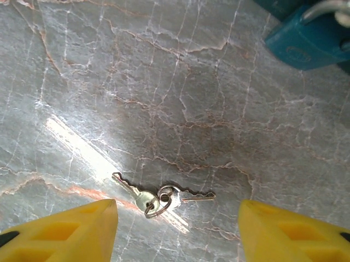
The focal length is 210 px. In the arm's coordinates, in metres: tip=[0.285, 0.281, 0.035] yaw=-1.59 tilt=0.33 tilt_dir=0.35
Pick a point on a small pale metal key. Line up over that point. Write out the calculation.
Small pale metal key: at (143, 201)
Spot straight below the gripper: (182, 189)
Error right in the image ≈ -0.021 m
Error up in the image ≈ -0.007 m
Image right, in the arm's axes = (cos(yaw), sin(yaw)) = (cos(-1.59), sin(-1.59)) = (-0.019, -1.000)
Image up, in the arm's axes = (-sin(yaw), cos(yaw)) = (1.000, -0.019)
Move = error right * image right + error up * image up = -0.021 * (-0.019, -1.000) + (-0.007) * (1.000, -0.019) = (-0.007, 0.021) m
Target = tip + move = (0.285, 0.281) + (-0.007, 0.021) = (0.278, 0.302) m
Length of the move = sqrt((-0.007)^2 + 0.021^2) = 0.022 m
Lined up to begin with (within 0.02 m)? 0.022 >= 0.02, so no
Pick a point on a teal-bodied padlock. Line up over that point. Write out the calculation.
Teal-bodied padlock: at (306, 44)
Spot straight below the gripper: (182, 189)
Error right in the image ≈ 0.046 m
Error up in the image ≈ 0.068 m
Image right, in the arm's axes = (cos(yaw), sin(yaw)) = (cos(-1.59), sin(-1.59)) = (-0.019, -1.000)
Image up, in the arm's axes = (-sin(yaw), cos(yaw)) = (1.000, -0.019)
Move = error right * image right + error up * image up = 0.046 * (-0.019, -1.000) + 0.068 * (1.000, -0.019) = (0.067, -0.047) m
Target = tip + move = (0.285, 0.281) + (0.067, -0.047) = (0.352, 0.234) m
Length of the move = sqrt(0.067^2 + (-0.047)^2) = 0.082 m
Lined up to begin with (within 0.02 m)? 0.082 >= 0.02, so no
